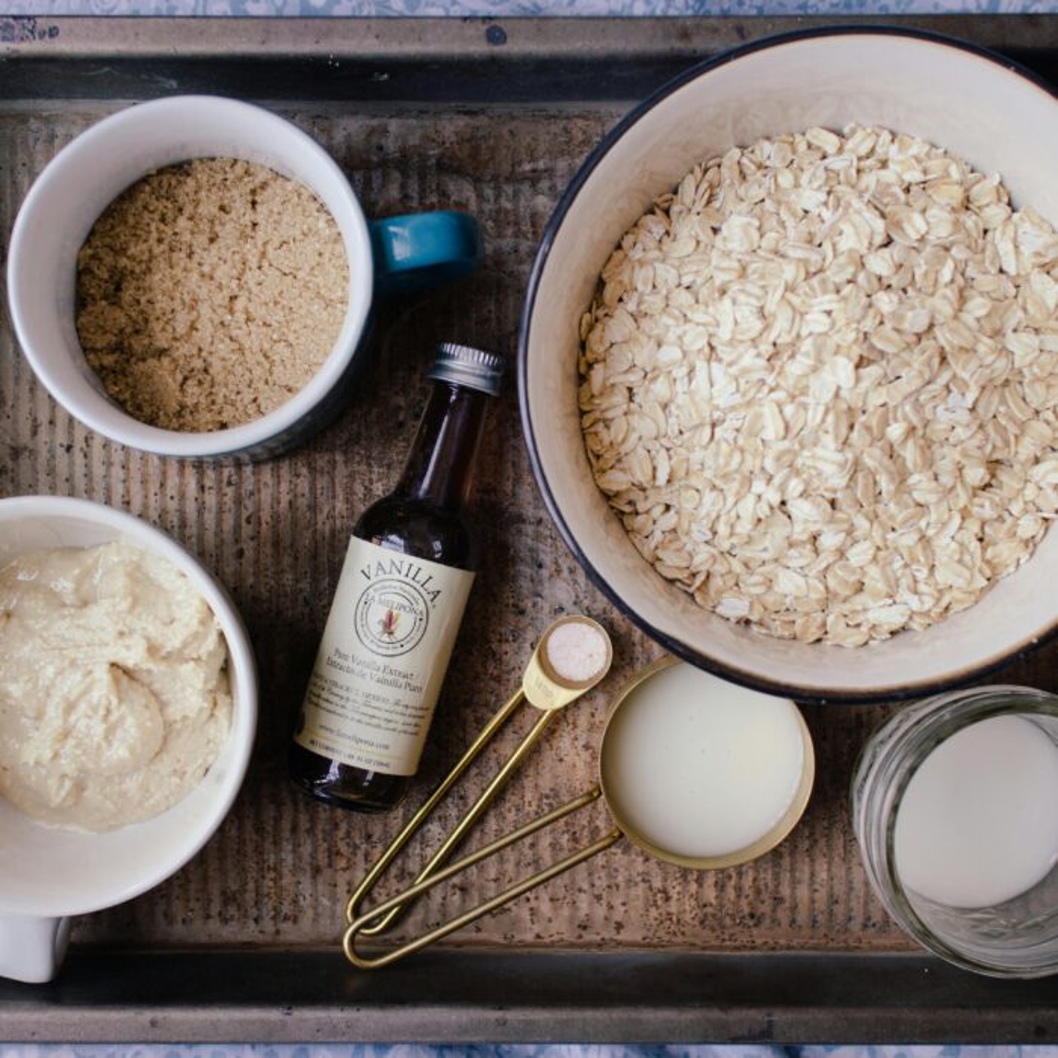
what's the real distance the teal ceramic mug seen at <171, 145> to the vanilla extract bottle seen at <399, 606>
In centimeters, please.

14.7 cm

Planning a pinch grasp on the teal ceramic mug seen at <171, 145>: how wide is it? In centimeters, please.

13.2 cm

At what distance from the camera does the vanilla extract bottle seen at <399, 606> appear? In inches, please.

19.1 in

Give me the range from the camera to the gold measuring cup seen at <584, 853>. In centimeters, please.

50.9 cm

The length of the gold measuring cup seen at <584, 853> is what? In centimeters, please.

15.3 cm

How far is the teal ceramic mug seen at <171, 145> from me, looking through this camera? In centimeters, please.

48.3 cm

